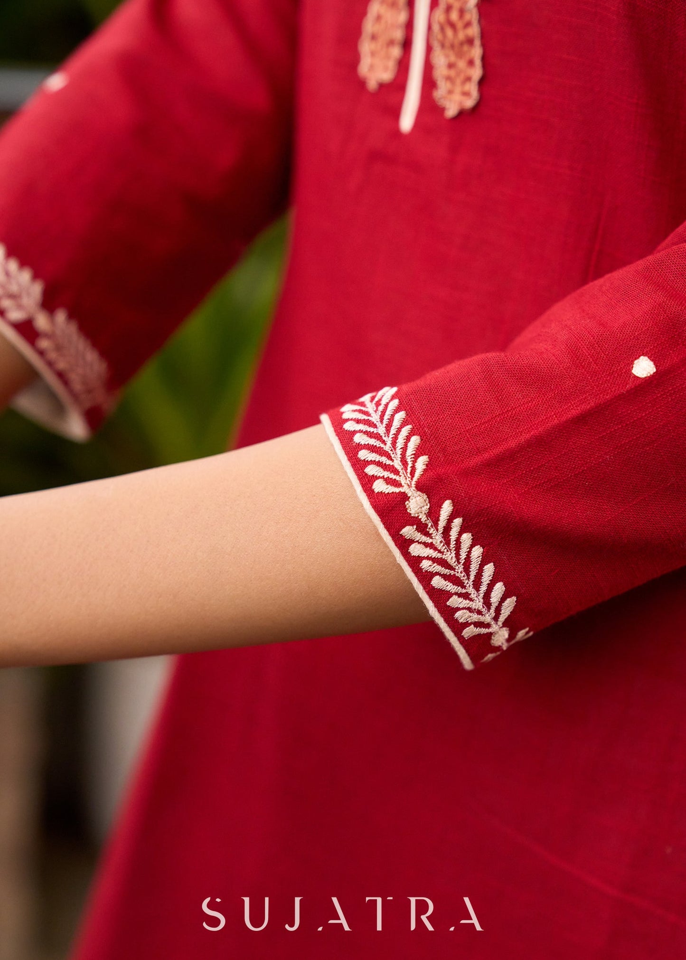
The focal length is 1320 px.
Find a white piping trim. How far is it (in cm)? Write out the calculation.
Pixel: (394, 548)
Endpoints: (319, 418), (469, 669)
Span in the image = sqrt((469 - 319)^2 + (669 - 418)^2) = 292 px
True span: about 12.5 cm
Distance from the camera = focal length * true span / span in the image = 1320 * 12.5 / 292 = 56.5 cm
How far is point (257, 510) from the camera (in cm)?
56.0
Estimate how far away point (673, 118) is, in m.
0.62
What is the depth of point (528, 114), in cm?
65.8
